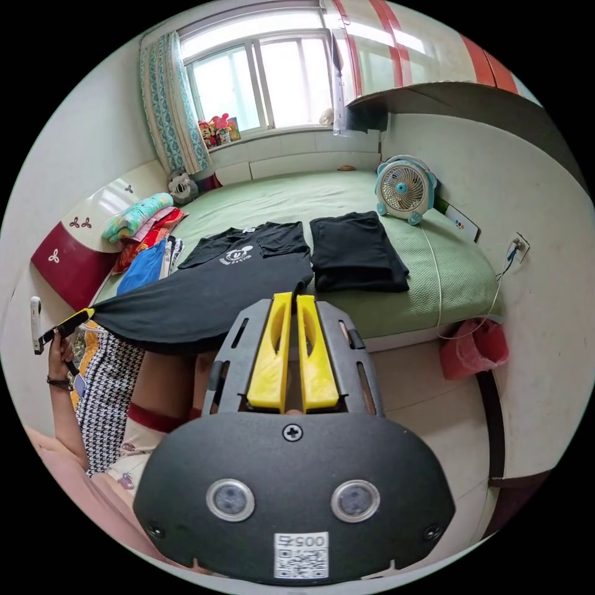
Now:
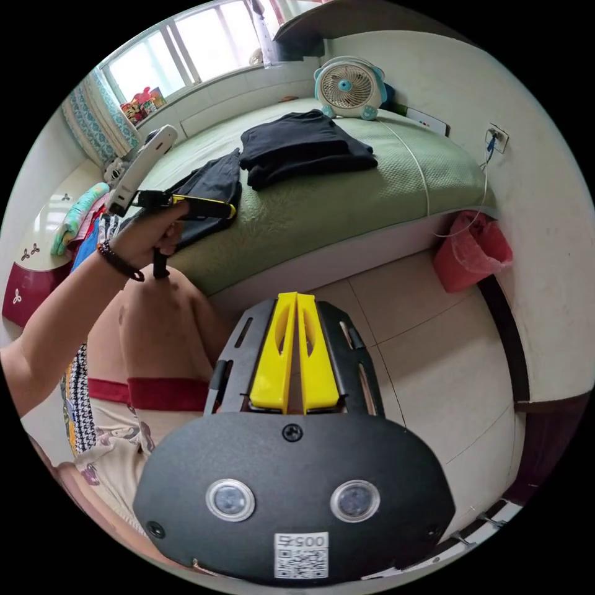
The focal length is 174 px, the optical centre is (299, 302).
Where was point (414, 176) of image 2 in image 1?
[433, 299]
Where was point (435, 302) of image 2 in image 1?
[433, 386]
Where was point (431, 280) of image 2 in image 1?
[434, 367]
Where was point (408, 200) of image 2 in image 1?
[424, 317]
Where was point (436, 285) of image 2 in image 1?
[438, 372]
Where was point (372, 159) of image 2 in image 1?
[406, 285]
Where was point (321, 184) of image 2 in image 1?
[365, 299]
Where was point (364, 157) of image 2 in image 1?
[400, 283]
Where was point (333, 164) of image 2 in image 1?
[378, 287]
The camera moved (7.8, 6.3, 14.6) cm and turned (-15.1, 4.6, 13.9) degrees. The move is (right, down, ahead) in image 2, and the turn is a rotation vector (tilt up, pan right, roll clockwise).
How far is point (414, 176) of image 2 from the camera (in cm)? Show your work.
In image 1: (433, 299)
Lens distortion: too large to triangulate
Depth: about 27.1 cm
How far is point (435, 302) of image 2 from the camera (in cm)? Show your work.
In image 1: (433, 386)
Lens distortion: too large to triangulate
Depth: about 60.2 cm
